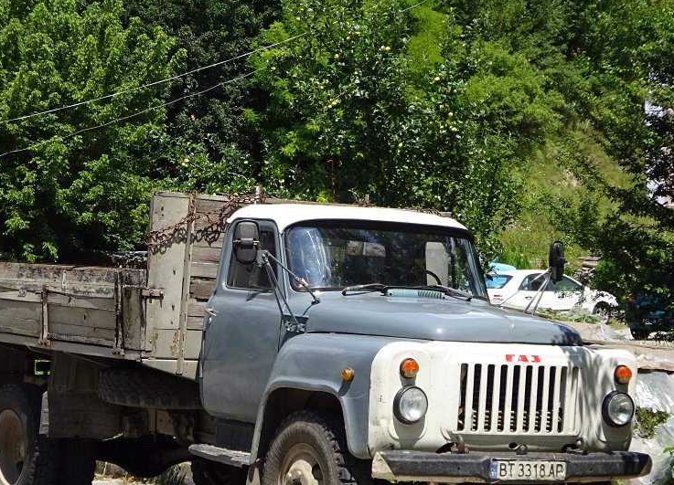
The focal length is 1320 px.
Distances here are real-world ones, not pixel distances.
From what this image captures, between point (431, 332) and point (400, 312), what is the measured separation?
0.36m

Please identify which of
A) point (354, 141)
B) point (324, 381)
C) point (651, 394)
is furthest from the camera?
point (354, 141)

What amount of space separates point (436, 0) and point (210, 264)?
1669 inches

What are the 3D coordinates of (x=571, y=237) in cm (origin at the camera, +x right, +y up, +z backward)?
(232, 5, -1316)

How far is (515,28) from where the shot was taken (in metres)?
53.5

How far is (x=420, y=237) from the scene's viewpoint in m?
9.31

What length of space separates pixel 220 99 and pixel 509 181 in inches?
988

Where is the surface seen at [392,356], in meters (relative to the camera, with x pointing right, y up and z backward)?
(0.32, -0.65, -7.52)

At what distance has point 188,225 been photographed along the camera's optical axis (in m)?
9.47

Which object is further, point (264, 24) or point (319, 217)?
point (264, 24)

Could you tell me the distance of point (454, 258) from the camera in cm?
941

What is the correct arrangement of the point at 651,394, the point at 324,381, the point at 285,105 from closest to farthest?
the point at 324,381, the point at 651,394, the point at 285,105

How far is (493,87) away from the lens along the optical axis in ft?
153

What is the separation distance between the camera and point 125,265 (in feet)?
39.0

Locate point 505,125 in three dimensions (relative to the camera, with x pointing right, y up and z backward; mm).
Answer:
(6083, 4231, -48074)

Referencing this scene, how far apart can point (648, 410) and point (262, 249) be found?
4.14m

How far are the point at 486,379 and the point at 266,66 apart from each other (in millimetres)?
27252

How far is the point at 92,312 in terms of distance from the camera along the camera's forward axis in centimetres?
953

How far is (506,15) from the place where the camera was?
2079 inches

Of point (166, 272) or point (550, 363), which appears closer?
point (550, 363)

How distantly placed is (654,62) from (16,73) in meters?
26.3

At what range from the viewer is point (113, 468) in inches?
554

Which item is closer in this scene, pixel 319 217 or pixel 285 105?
pixel 319 217
